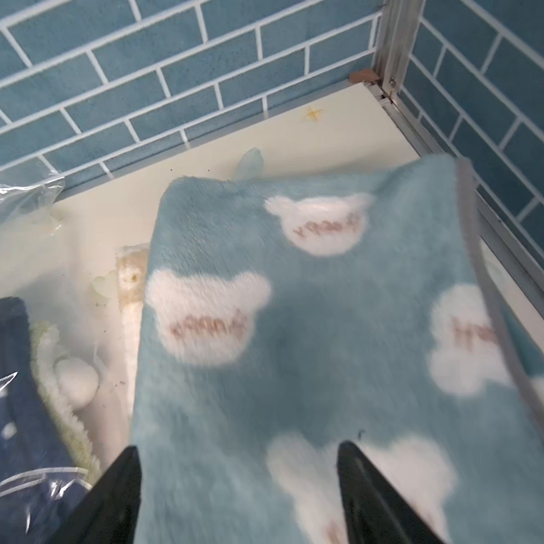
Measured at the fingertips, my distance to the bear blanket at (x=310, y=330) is 101 mm.
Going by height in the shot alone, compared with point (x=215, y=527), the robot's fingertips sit higher.
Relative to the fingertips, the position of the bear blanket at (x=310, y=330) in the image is higher.
